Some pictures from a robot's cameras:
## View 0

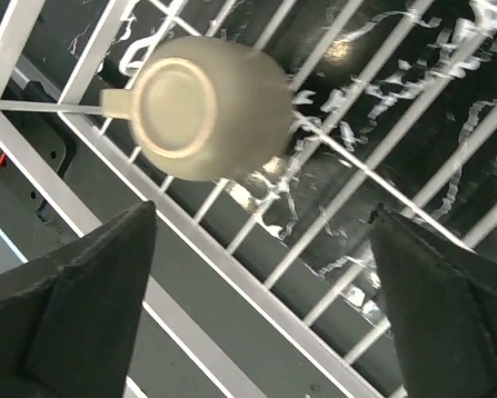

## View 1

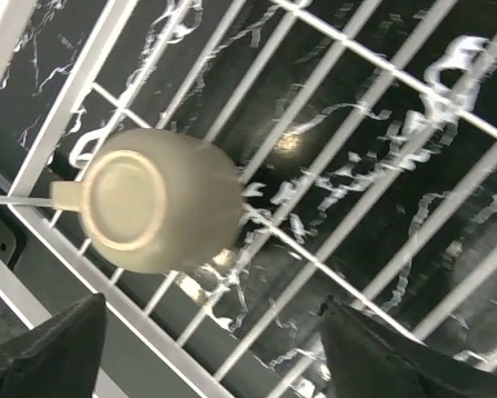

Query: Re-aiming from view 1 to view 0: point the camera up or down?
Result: down
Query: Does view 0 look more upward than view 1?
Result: no
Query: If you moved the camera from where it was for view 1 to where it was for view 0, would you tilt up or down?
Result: down
